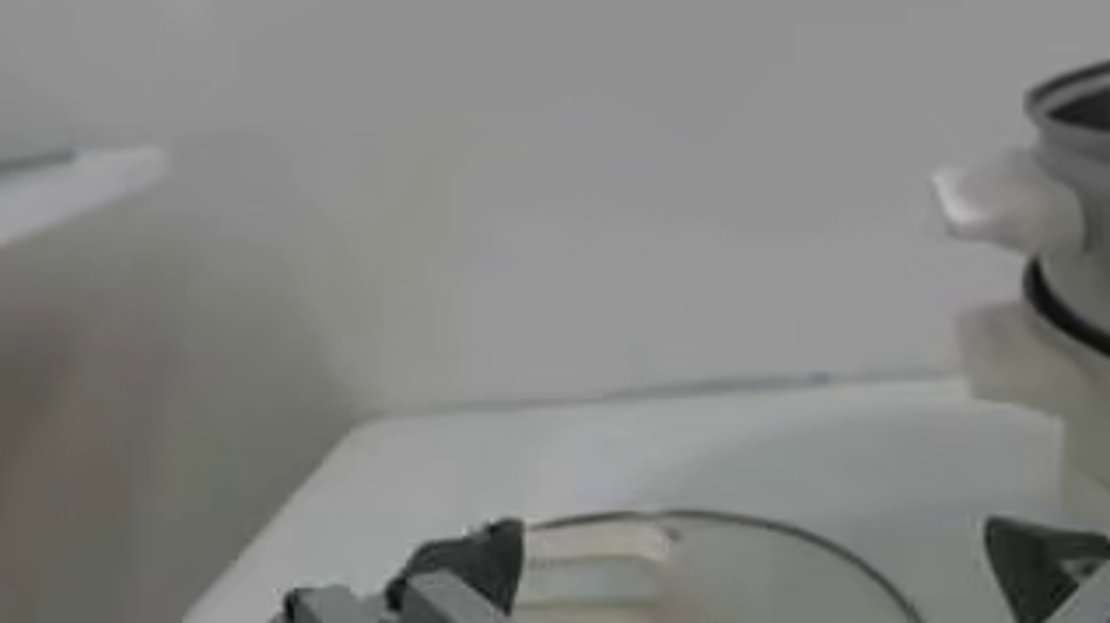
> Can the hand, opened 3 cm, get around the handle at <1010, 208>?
No.
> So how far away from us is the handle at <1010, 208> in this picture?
38.9 cm.
